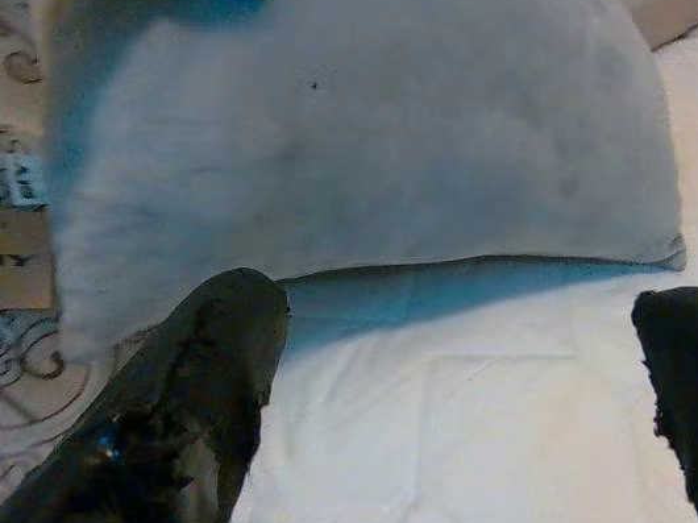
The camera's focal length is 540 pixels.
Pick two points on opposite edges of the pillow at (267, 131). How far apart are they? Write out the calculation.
True span ≈ 33.4 cm
Edges: (46, 165), (656, 72)
Span in the image = √((656 - 46)² + (165 - 72)²) = 617 px
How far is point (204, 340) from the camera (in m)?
0.072
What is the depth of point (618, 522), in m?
0.263
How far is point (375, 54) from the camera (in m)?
0.248
